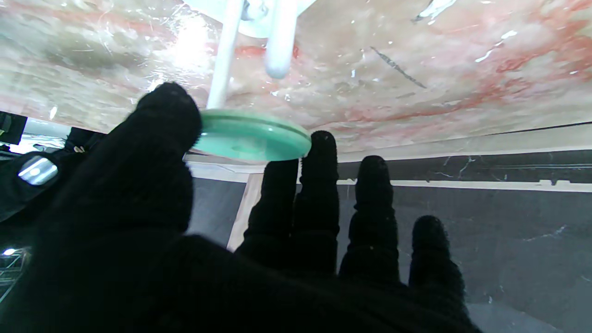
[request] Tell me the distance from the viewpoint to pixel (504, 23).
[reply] 19.7 centimetres
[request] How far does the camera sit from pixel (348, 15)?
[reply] 20.3 centimetres
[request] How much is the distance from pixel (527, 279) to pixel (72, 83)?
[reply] 68.7 centimetres
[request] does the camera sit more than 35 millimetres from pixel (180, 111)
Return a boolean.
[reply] True
